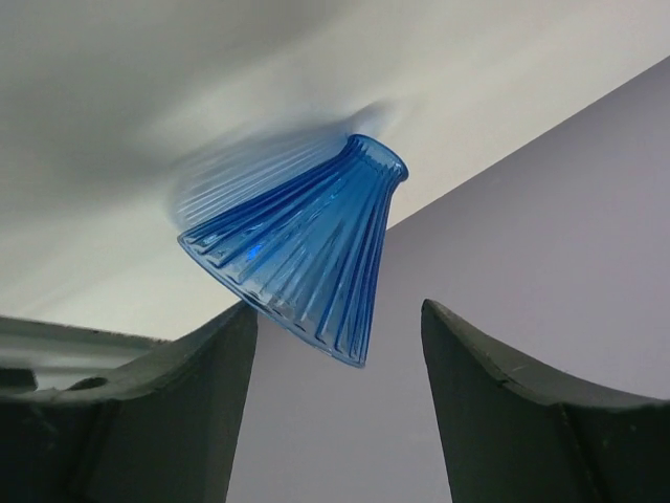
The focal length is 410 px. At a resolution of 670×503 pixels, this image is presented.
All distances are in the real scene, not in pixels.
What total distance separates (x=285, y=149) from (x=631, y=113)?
456mm

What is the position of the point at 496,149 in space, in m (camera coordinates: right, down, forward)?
(0.125, -0.084, 0.325)

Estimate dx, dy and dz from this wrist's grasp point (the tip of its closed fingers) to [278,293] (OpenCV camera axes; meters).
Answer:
(-0.021, -0.002, 0.000)

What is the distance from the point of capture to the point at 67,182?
4.78 inches

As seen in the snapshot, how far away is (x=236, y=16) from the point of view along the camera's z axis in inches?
4.11

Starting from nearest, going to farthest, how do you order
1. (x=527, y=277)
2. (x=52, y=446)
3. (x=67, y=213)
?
(x=52, y=446), (x=67, y=213), (x=527, y=277)

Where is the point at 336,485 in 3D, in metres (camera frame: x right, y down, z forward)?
(-0.003, 0.214, 0.377)

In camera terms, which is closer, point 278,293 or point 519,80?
point 278,293

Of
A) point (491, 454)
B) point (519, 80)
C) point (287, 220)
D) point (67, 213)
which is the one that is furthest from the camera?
point (519, 80)

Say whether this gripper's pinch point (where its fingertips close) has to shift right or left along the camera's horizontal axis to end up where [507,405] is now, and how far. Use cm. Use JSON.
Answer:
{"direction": "right", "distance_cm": 2.7}

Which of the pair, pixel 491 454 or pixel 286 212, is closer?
pixel 491 454

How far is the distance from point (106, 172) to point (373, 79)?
101 mm

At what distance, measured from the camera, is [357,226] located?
0.163 m

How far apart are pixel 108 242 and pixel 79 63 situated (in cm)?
8.0

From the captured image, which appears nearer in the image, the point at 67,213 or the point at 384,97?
the point at 67,213

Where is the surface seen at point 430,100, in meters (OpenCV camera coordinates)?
(0.044, -0.075, 0.198)

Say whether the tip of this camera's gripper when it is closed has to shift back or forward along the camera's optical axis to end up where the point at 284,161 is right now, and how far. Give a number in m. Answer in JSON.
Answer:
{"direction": "forward", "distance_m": 0.025}

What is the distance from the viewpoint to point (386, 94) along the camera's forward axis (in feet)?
0.570

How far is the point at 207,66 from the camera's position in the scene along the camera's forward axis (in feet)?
0.370

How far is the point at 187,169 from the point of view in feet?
0.478

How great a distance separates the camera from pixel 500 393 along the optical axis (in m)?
0.066

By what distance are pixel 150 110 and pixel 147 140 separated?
0.012 metres

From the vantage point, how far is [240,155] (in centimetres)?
15.5

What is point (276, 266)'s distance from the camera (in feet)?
0.502

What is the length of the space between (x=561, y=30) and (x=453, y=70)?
7.6cm

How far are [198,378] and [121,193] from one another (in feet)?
0.281

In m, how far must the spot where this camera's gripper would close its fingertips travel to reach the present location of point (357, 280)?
0.015
